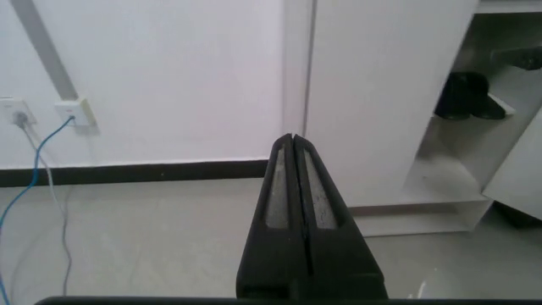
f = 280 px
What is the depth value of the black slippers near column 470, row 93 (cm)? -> 58.1 centimeters.
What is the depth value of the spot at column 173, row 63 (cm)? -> 65.2 centimeters.
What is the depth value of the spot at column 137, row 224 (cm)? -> 73.5 centimeters.
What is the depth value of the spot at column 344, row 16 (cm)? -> 38.0 centimeters.
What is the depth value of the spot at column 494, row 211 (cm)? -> 77.7 centimeters.
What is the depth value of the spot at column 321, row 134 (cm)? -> 49.8 centimeters.
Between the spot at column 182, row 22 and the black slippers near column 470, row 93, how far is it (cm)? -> 63.9 centimeters.
